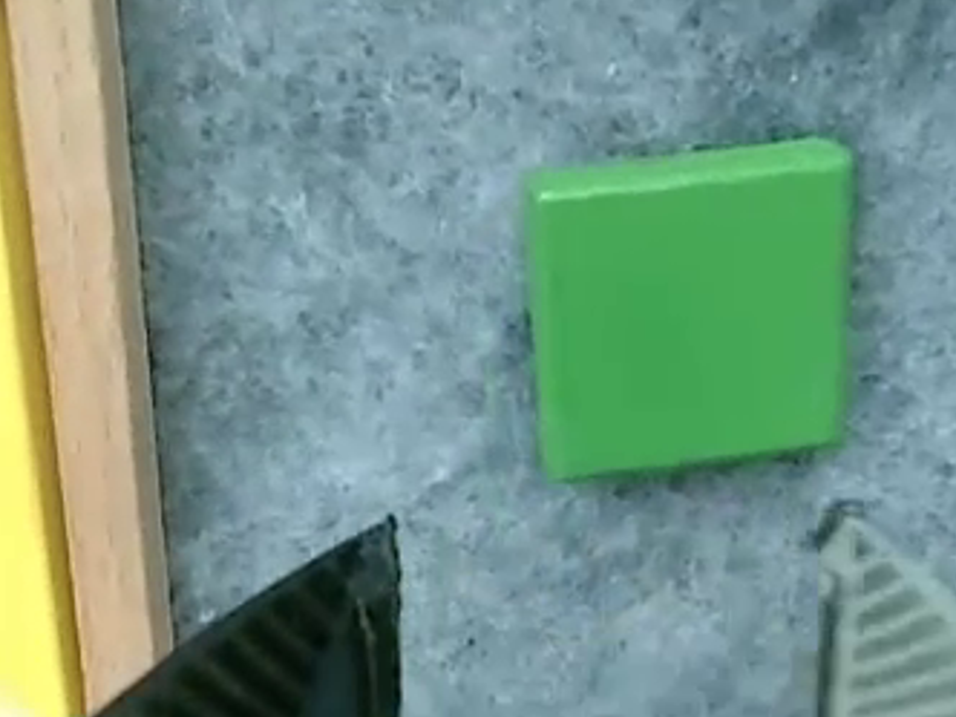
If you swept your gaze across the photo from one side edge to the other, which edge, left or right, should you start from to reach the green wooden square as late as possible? left
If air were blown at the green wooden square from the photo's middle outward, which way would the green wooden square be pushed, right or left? right
